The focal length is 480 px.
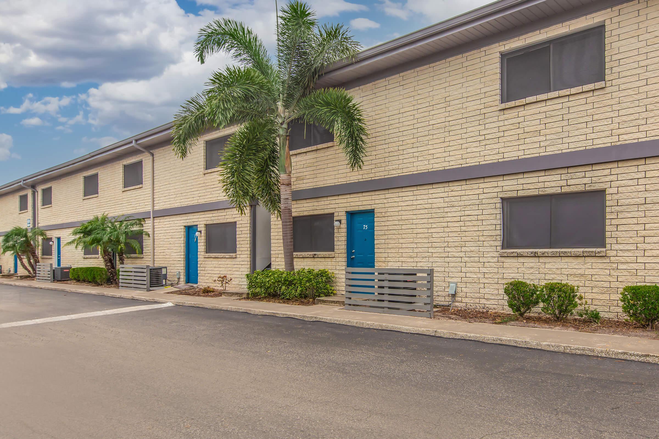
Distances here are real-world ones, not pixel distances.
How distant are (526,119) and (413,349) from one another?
5753 millimetres

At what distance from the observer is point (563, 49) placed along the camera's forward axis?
32.2 ft

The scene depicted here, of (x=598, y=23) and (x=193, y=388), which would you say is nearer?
(x=193, y=388)

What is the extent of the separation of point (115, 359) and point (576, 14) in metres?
10.5

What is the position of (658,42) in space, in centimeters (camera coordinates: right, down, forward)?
(595, -320, 870)

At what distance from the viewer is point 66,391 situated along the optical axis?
5539 millimetres

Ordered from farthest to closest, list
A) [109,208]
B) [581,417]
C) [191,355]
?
[109,208] → [191,355] → [581,417]

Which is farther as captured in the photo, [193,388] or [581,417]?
[193,388]

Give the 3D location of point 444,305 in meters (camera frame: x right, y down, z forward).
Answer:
(2.70, 2.02, 11.30)

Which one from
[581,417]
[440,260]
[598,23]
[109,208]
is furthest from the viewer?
[109,208]

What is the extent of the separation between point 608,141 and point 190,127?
9777 mm

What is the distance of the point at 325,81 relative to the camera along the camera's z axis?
1387 centimetres

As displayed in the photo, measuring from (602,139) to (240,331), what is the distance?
25.7ft

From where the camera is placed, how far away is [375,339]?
8242 mm

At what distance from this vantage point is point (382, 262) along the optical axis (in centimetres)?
1270

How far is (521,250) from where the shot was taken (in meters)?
10.1

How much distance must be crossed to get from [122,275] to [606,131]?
17.1m

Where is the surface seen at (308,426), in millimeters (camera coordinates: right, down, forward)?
(-189, 1868, 4328)

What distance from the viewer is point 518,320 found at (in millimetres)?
9242

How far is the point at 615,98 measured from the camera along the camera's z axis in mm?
9078

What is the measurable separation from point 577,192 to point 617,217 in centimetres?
87

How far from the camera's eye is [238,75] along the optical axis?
12.0 meters

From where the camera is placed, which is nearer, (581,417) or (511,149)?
(581,417)
